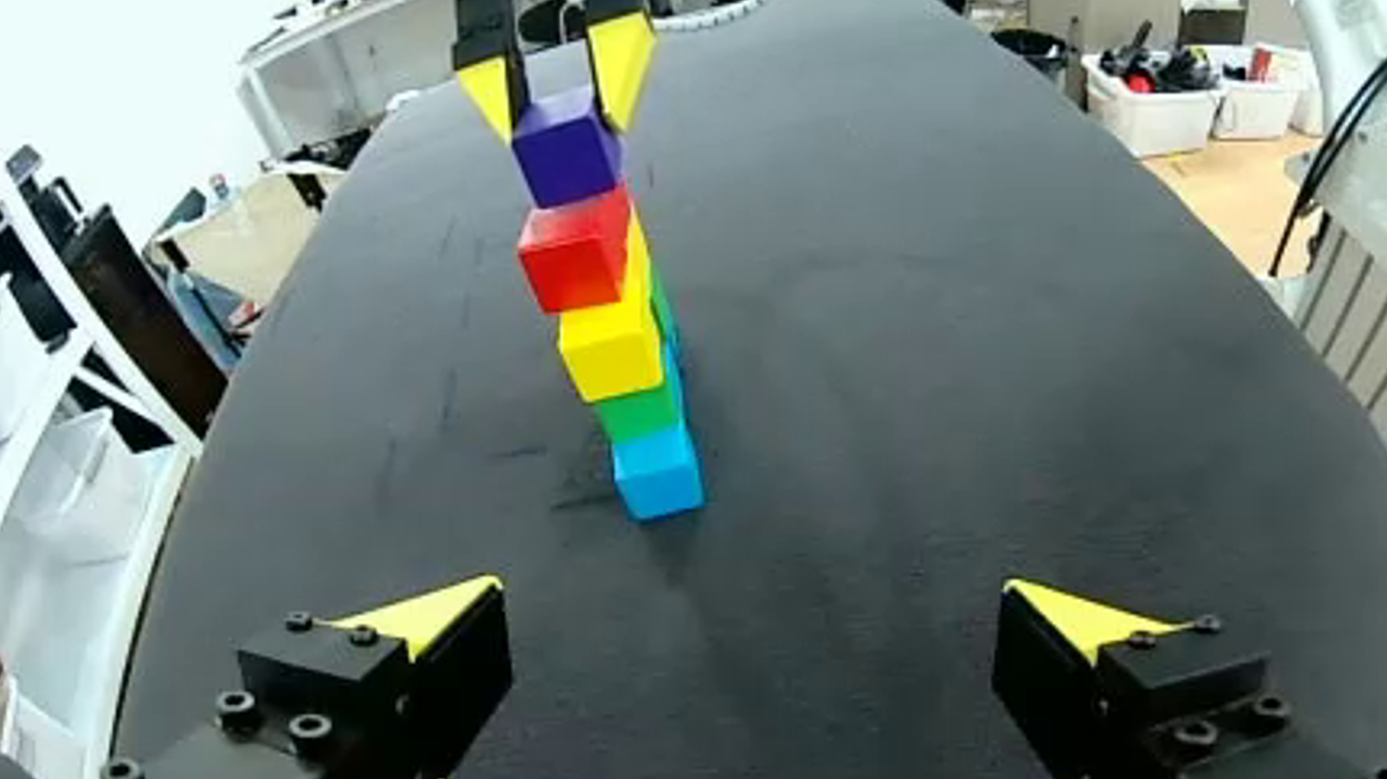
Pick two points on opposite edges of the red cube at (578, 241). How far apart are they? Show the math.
Physical span ~ 3.7 cm
Edges: (568, 206), (597, 305)
Span in the image = sqrt((597 - 568)**2 + (305 - 206)**2) = 103 px
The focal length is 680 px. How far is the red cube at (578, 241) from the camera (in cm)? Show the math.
Depth = focal length * physical span / span in the image = 680 * 3.7 / 103 = 24.4 cm
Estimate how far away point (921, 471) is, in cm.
27.4
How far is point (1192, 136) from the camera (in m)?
1.686
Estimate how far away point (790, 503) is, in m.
0.275
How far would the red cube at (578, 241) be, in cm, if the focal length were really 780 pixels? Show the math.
Depth = focal length * physical span / span in the image = 780 * 3.7 / 103 = 28.0 cm
